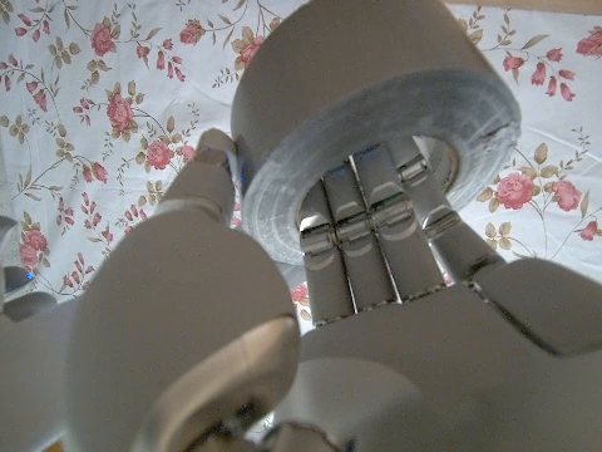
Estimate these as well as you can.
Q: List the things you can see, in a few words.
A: Robot hand, roll of tape, floral cloth.
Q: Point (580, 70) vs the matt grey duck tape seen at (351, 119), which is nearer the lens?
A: matt grey duck tape seen at (351, 119)
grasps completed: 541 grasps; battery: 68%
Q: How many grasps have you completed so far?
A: I have completed 541 grasps so far.
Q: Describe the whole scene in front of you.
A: My grey robotic hand is at a roll of grey tape, with some of its fingers reaching into the roll's hole. Behind it is a pale cloth printed with pink roses and brownish leaves.
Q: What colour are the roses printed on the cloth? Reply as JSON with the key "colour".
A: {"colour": "pink"}
